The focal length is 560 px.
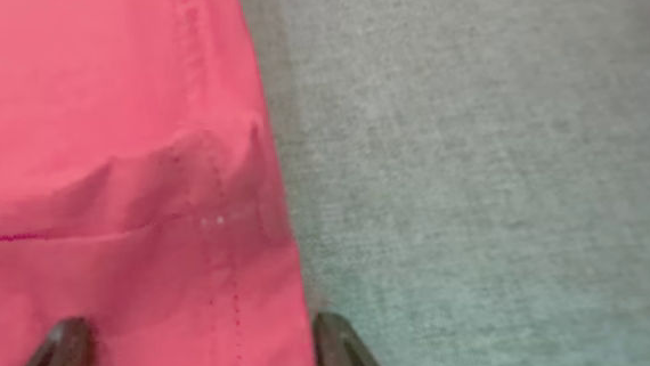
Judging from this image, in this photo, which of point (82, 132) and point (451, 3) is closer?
point (82, 132)

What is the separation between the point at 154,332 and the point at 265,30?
0.301 ft

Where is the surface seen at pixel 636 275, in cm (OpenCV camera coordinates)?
(5.1, 1.6, 10.6)

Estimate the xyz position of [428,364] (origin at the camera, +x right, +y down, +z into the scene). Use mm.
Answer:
(17, 30, 94)

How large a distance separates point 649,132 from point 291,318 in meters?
0.081

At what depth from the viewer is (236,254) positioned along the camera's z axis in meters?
0.097

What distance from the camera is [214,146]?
97 mm

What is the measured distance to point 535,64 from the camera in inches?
5.56

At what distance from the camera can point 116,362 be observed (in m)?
0.091

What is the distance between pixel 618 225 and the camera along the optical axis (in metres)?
0.112

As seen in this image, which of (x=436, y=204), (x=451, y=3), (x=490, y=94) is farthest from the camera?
(x=451, y=3)

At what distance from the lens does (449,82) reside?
13.8 cm

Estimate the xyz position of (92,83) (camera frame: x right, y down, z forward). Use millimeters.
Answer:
(-57, -25, 138)

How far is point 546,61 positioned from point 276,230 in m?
0.077

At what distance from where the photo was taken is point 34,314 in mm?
95

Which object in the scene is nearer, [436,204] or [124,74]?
[436,204]

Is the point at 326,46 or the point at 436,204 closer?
the point at 436,204

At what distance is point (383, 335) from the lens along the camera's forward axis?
97 millimetres

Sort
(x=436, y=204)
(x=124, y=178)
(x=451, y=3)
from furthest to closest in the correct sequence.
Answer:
(x=451, y=3)
(x=436, y=204)
(x=124, y=178)

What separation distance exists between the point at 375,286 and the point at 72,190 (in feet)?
0.185

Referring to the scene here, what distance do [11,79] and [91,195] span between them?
0.233 feet

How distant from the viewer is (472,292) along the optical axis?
0.103 meters

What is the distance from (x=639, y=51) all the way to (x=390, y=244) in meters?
0.074
